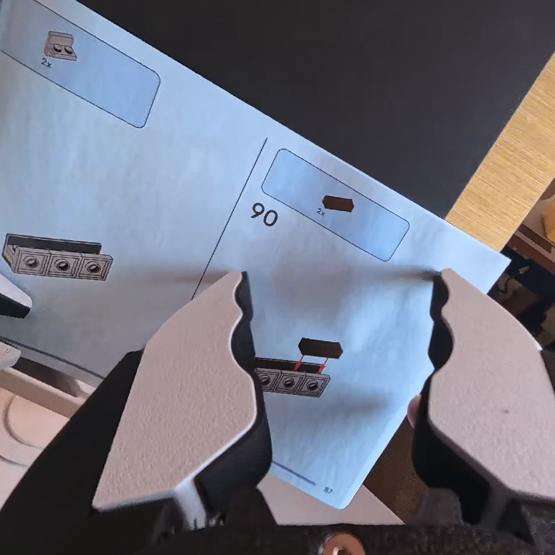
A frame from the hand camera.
Q1. camera distance: the surface at (120,377) less than the surface at (259,335)?
A1. yep

Q2. I'm wondering how far the surface at (276,240) is from the surface at (120,377). Answer in inches.
A2. approximately 2.7 inches

Q3. please estimate depth for the surface at (527,433)
Answer in inches.
A3. approximately 2.4 inches

Q4. Tell me which of the surface at (34,296) and the surface at (186,65) sits nearer to the lens.
A4. the surface at (186,65)

